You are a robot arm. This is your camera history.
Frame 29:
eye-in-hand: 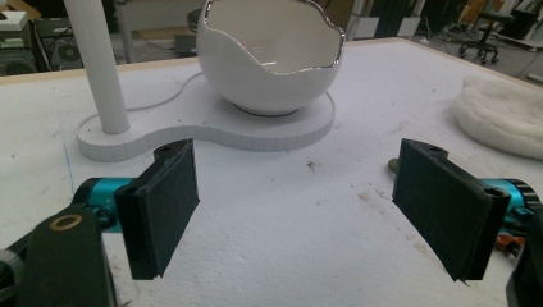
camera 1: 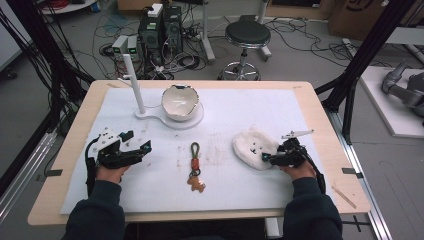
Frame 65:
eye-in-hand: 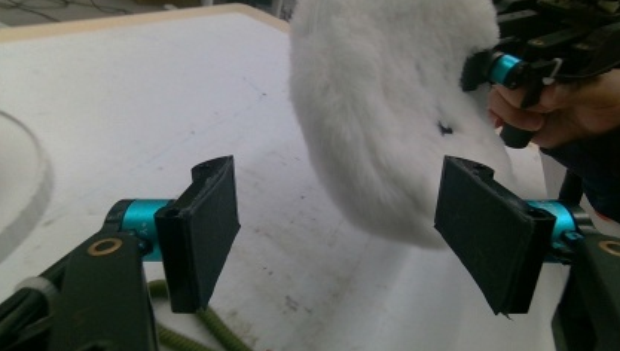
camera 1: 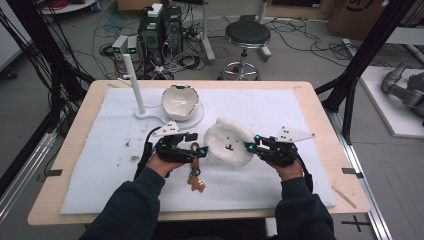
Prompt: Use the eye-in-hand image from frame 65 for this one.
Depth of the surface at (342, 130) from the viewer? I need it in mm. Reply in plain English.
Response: I'd estimate 137 mm.

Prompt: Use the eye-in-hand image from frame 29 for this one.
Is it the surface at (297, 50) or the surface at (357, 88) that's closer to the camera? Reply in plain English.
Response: The surface at (297, 50) is closest.

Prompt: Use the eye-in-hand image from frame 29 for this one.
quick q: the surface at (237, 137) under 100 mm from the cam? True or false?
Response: False

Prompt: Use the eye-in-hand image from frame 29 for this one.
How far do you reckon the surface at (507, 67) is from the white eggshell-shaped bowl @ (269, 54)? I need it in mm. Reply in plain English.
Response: Just about 3552 mm.

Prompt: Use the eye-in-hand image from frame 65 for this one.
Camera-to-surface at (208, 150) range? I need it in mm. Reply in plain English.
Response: Close to 249 mm.

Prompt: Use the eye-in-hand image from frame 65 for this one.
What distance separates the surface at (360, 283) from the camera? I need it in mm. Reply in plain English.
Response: I'd estimate 196 mm.

